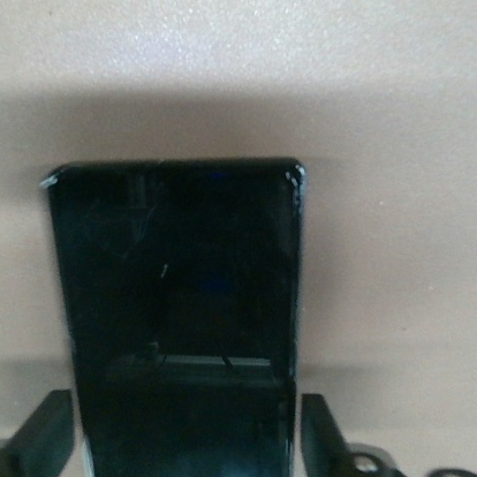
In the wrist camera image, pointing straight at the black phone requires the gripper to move up.
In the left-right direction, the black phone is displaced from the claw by 2 mm left.
